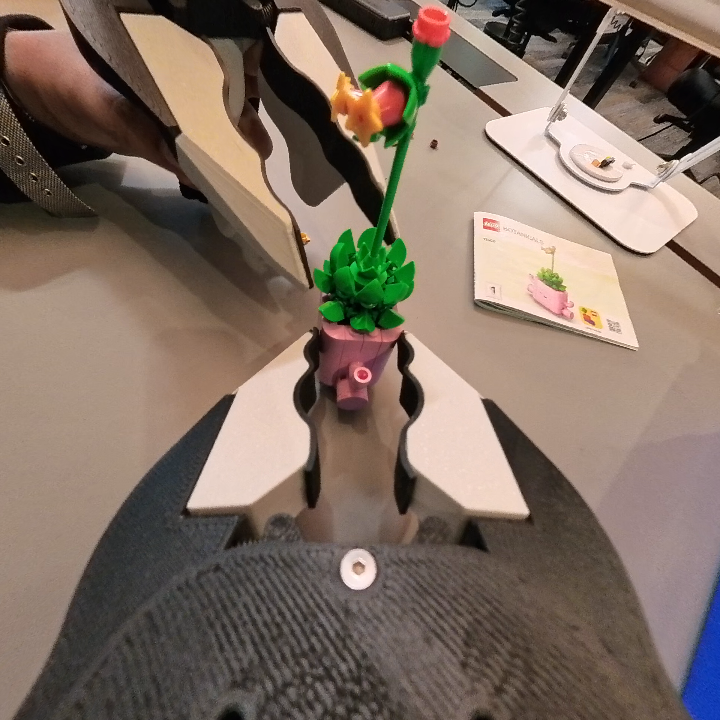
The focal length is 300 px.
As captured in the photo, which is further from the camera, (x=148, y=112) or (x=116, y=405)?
(x=116, y=405)

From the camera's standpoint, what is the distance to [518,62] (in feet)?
1.525

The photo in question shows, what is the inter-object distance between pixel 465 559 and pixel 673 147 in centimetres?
340.5

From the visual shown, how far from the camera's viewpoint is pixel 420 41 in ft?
0.207

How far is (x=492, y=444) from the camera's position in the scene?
0.077 metres

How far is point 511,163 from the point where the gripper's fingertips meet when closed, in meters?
0.308

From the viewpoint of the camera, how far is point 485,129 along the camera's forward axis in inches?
13.46

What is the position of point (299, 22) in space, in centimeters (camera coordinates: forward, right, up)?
(12.9, -2.6, 14.4)

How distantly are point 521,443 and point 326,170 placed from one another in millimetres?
152

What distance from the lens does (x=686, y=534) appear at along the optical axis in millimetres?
173

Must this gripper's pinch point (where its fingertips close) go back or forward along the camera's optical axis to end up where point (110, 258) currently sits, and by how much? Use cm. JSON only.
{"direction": "forward", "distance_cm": 3.3}

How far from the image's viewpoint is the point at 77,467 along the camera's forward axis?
0.135 metres

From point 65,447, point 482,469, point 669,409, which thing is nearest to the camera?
point 482,469

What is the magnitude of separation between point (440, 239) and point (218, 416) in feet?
0.746

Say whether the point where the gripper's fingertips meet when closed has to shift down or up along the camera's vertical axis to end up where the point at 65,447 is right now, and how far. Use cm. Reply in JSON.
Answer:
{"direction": "down", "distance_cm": 5.4}

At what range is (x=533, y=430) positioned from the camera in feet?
0.610

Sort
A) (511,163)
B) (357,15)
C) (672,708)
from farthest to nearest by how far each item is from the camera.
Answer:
(357,15) > (511,163) > (672,708)

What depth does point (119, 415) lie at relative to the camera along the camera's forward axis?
14.8 centimetres

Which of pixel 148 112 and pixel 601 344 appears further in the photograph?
pixel 601 344

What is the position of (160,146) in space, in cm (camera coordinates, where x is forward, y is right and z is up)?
(13.4, -8.9, 9.5)

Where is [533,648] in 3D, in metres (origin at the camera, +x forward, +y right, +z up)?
(0.042, 0.024, -0.040)

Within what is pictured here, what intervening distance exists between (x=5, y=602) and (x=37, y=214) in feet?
0.688

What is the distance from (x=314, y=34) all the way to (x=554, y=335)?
226mm

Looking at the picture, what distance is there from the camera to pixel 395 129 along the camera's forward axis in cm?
7.4

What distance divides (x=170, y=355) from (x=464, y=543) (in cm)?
16.7

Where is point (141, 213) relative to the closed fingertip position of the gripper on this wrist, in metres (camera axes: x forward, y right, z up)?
(0.052, -0.148, 0.085)

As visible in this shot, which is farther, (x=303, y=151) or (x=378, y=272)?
(x=303, y=151)
